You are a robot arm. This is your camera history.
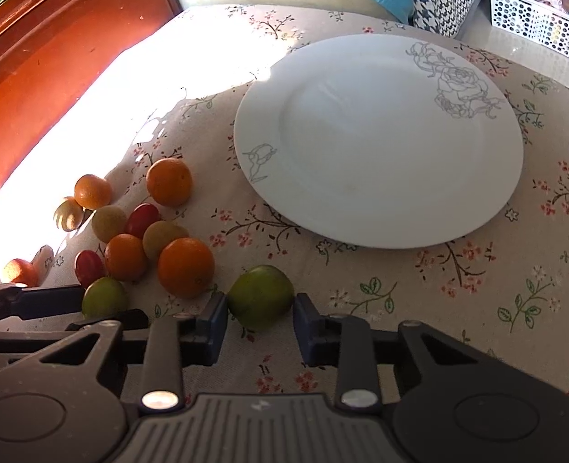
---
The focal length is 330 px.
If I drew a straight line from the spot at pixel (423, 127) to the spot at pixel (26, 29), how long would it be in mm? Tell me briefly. Approximately 411 mm.
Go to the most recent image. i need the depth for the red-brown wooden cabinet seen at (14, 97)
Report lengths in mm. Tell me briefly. Its depth is about 271 mm.
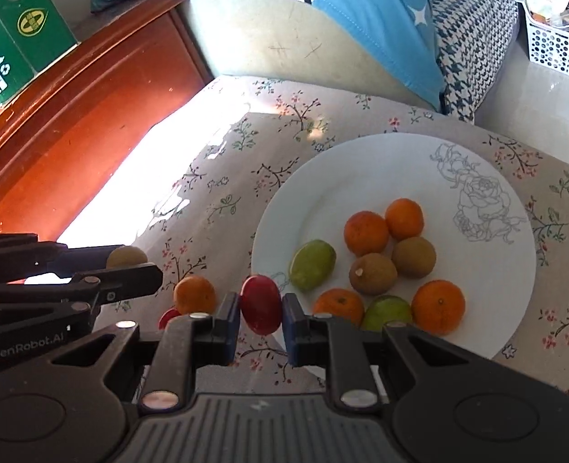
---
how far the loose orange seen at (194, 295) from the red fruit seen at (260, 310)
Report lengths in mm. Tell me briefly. I get 115 mm.
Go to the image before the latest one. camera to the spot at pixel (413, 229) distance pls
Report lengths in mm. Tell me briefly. Depth: 172 mm.
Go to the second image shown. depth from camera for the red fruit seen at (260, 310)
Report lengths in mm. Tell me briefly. Depth: 137 mm.
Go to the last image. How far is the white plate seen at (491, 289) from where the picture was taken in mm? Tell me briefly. About 188 mm from the camera.
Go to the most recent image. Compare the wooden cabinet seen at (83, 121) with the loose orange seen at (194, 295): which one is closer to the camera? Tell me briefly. the loose orange
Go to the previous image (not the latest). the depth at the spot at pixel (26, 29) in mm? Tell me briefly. Around 242 mm.
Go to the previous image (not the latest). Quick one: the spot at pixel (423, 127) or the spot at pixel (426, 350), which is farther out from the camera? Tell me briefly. Farther: the spot at pixel (423, 127)
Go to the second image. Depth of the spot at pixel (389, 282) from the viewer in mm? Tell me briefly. About 198 mm.
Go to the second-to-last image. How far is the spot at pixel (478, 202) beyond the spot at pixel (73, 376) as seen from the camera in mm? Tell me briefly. My estimate is 116 mm.
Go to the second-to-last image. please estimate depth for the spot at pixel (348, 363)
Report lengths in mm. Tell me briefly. Its depth is about 73 mm.
